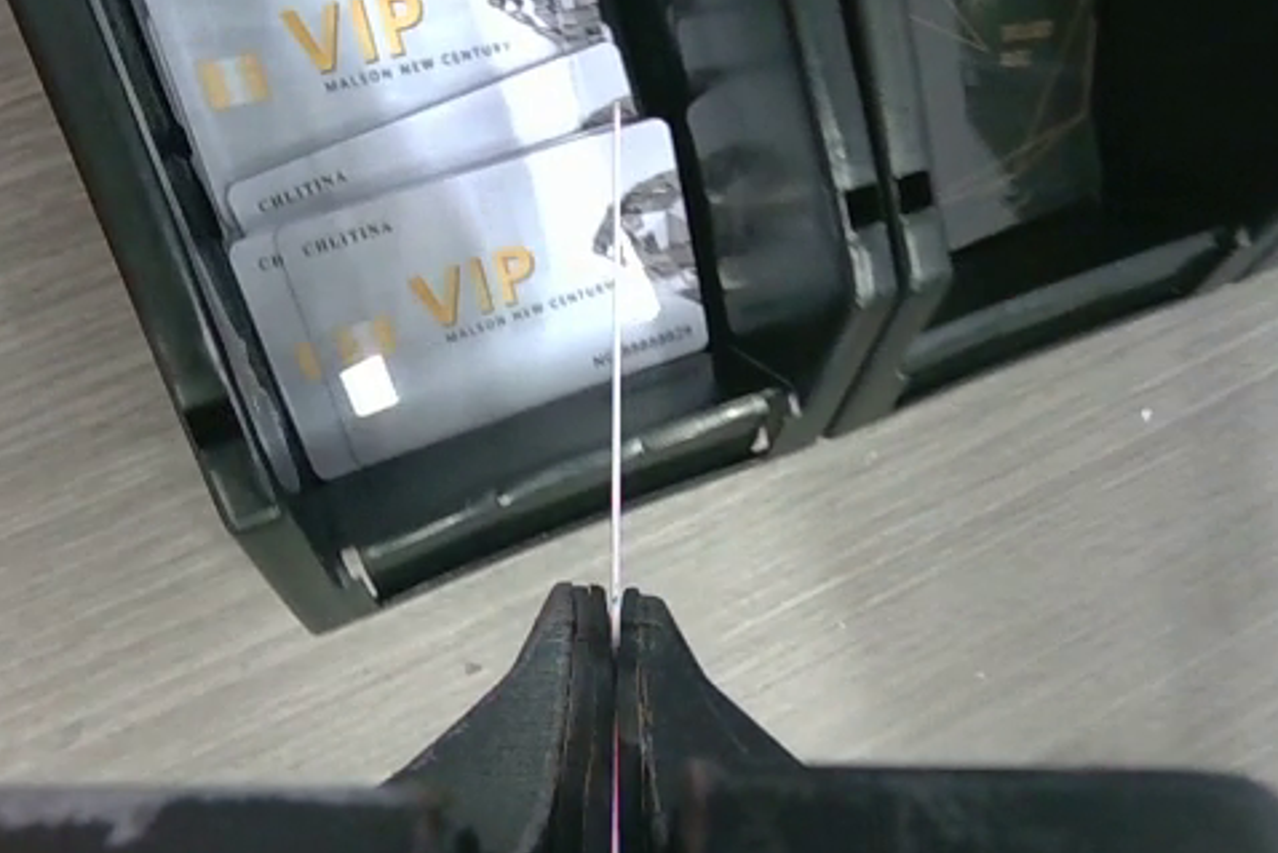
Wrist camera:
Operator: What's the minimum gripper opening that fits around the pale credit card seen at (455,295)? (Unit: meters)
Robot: About 0.051 m across.
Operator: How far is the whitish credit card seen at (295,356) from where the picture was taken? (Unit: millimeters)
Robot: I'd estimate 215 mm.
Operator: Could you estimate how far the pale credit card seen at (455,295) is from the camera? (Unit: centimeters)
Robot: The depth is 22.2 cm.
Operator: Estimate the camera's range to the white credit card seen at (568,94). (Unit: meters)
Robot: About 0.220 m.
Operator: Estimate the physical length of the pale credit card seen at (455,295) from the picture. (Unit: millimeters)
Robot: 82 mm, roughly.
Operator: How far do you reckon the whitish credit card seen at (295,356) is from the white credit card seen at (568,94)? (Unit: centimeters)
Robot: About 7.9 cm apart.
